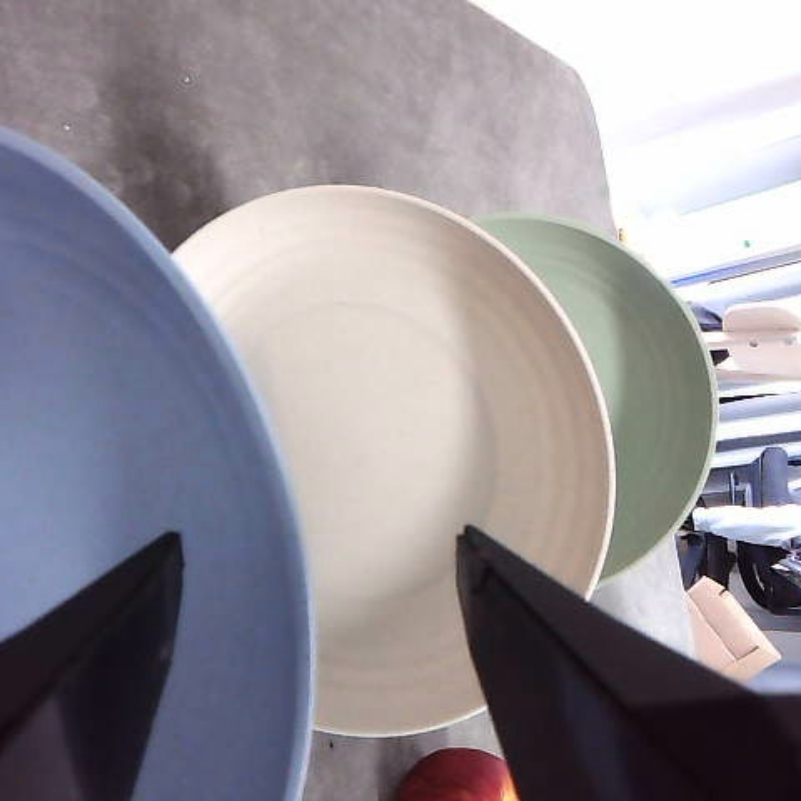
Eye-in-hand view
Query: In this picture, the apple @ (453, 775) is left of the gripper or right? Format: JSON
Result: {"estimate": "right"}
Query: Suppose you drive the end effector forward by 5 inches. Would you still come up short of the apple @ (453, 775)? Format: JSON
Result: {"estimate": true}
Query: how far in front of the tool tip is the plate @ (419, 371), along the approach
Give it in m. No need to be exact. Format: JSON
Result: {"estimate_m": 0.16}
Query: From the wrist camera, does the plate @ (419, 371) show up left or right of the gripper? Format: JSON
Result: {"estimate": "right"}
